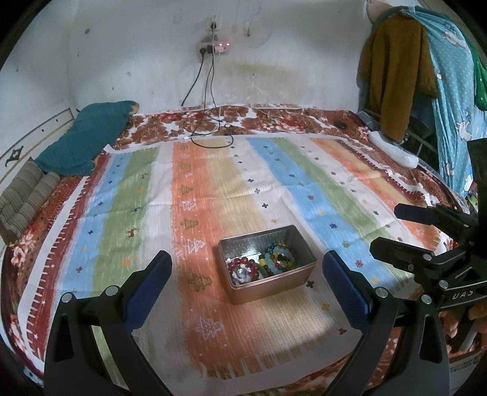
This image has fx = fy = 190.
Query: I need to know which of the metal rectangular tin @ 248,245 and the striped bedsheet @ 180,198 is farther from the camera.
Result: striped bedsheet
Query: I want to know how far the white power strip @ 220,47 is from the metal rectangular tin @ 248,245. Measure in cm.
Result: 102.8
